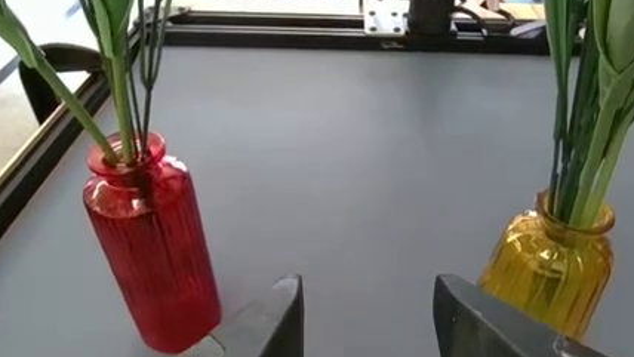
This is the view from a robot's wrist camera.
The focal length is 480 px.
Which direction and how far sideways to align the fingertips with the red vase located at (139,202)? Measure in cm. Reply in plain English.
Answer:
The lateral shift required before the jaws line up with the red vase located at (139,202) is 9.6 centimetres left.
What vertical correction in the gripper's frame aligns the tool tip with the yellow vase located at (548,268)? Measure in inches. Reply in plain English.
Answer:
In the gripper's own frame, the vertical correction needed to align with the yellow vase located at (548,268) is 2.0 inches down.
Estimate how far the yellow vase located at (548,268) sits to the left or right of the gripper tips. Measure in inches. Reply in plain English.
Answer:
The side offset from the fingertips to the yellow vase located at (548,268) works out to 3.9 inches right.
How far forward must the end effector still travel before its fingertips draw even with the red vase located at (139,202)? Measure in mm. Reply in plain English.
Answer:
Counting only the direction the gripper points, the red vase located at (139,202) is ahead of the jaw tips by 113 millimetres.
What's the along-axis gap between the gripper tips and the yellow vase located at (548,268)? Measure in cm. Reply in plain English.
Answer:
To be level with the yellow vase located at (548,268), the gripper must still advance 11.7 centimetres.
